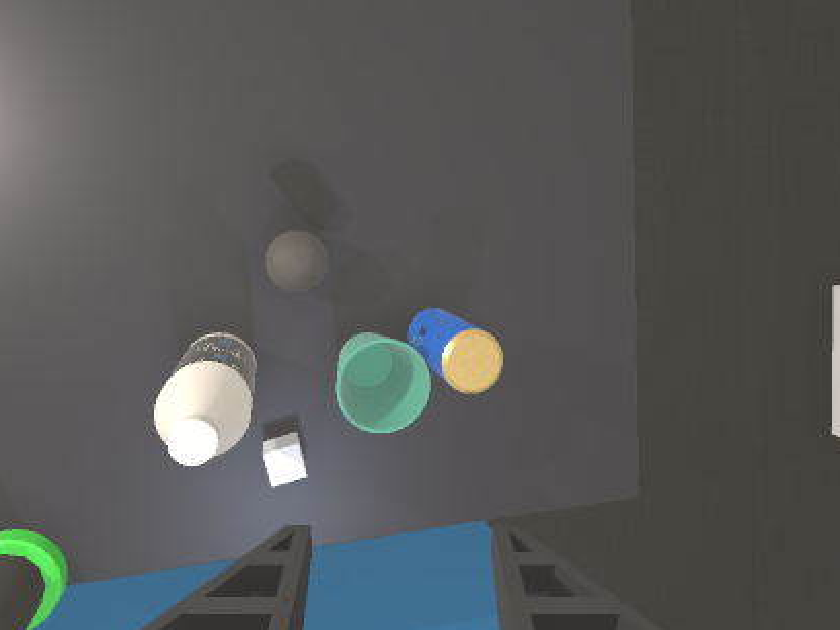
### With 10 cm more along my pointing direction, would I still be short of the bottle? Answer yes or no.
yes

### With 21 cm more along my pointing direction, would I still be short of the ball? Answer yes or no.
yes

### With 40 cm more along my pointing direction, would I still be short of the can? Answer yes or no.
no

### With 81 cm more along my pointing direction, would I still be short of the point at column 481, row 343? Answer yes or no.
no

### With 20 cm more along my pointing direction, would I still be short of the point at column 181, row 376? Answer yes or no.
yes

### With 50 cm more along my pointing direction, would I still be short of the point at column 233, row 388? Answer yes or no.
no

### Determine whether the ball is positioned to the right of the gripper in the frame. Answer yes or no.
no

